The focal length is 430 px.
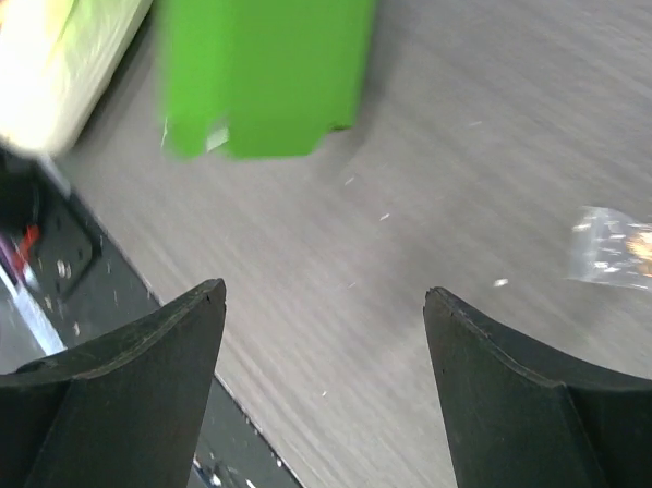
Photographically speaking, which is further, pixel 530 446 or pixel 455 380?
pixel 455 380

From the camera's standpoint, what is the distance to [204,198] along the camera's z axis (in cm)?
32.9

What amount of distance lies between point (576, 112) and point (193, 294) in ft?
0.74

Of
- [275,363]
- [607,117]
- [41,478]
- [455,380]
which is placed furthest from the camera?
[275,363]

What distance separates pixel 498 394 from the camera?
0.279ft

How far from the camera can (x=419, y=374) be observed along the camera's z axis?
0.26m

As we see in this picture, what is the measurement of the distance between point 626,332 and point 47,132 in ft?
1.40

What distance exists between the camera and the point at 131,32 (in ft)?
1.12

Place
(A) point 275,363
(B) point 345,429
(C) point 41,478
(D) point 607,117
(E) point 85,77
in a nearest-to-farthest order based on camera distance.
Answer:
1. (C) point 41,478
2. (D) point 607,117
3. (B) point 345,429
4. (A) point 275,363
5. (E) point 85,77

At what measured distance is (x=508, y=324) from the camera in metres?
0.24

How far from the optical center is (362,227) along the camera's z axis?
279 millimetres

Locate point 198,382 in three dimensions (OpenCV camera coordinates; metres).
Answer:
(-0.037, 0.041, 0.125)

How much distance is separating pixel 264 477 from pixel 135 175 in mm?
257

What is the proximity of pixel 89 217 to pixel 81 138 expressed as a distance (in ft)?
0.24

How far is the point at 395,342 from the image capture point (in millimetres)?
268

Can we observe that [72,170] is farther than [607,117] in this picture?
Yes

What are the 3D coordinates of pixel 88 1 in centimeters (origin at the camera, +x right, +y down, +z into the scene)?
(-17.3, -17.7, 31.0)

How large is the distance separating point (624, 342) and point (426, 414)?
0.12 meters

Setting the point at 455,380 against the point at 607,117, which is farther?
the point at 607,117

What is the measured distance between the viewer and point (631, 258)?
220 millimetres

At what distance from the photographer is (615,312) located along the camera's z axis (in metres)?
0.22

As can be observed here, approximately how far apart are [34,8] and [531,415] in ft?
1.29

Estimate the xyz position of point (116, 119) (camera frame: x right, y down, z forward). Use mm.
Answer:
(-182, -108, 369)
